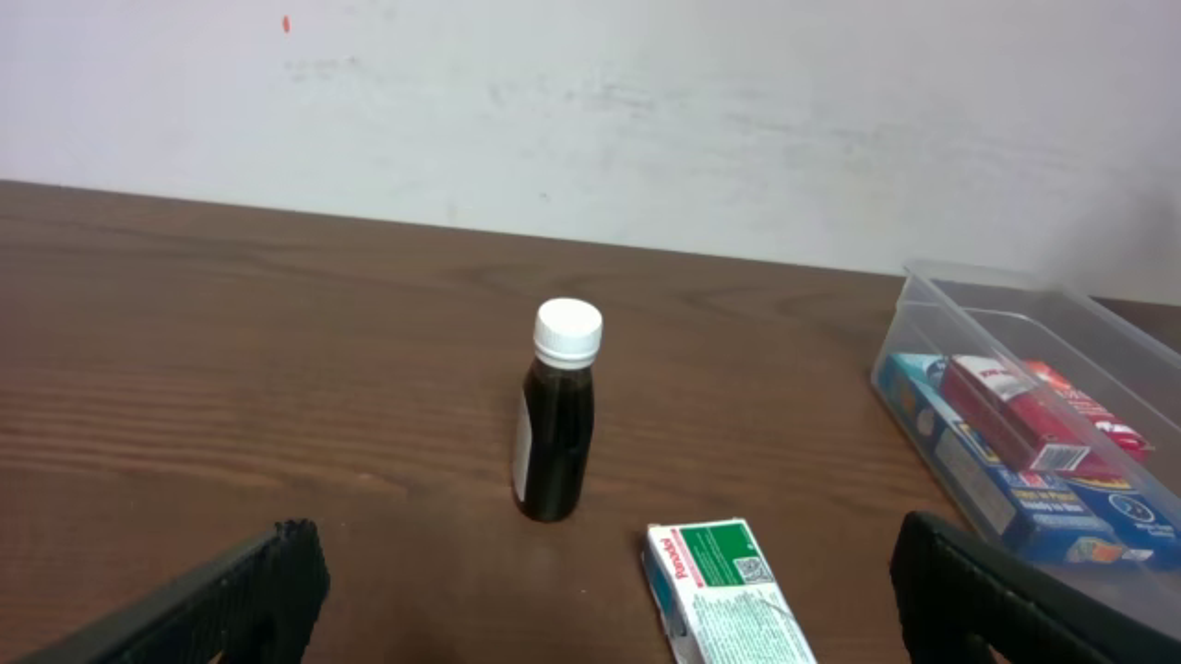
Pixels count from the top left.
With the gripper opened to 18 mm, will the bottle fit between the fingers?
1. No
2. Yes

1

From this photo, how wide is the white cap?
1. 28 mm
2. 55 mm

1

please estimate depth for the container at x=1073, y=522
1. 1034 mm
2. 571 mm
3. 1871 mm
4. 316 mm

4

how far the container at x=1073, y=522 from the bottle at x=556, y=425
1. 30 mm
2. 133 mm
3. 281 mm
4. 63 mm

3

